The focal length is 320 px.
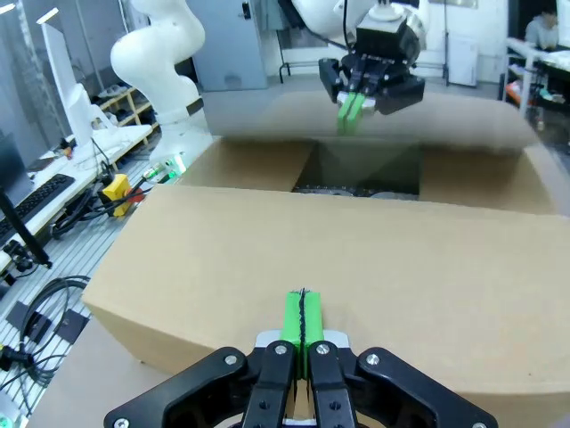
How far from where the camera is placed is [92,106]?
0.89 m

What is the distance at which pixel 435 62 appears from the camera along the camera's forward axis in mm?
3121

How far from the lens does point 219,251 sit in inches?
7.86

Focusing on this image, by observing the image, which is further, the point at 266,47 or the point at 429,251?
the point at 266,47

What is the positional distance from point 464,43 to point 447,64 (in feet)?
1.12

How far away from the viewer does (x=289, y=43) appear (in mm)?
3494

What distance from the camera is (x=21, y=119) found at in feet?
7.09

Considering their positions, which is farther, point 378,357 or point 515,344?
point 515,344

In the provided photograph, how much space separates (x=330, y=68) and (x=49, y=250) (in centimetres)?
78.7

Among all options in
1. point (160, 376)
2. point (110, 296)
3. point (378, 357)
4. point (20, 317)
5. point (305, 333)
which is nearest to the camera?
point (378, 357)

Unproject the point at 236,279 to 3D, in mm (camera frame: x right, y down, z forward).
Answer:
(-29, 34, 186)

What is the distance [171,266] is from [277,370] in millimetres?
132

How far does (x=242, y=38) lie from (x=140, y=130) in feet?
9.06

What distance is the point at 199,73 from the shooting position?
356.2 cm

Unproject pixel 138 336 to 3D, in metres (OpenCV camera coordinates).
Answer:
(-0.103, 0.080, 0.199)

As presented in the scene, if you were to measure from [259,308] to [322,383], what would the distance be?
9.0cm

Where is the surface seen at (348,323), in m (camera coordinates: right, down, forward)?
(0.031, 0.050, 0.151)

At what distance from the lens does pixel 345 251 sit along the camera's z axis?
7.30 inches

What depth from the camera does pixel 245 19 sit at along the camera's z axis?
9.817ft

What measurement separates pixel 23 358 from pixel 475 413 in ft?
2.16

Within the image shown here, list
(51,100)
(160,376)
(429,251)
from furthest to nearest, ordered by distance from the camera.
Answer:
(51,100)
(160,376)
(429,251)

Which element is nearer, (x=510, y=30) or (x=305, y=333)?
(x=305, y=333)

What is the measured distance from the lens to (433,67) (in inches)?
124.33
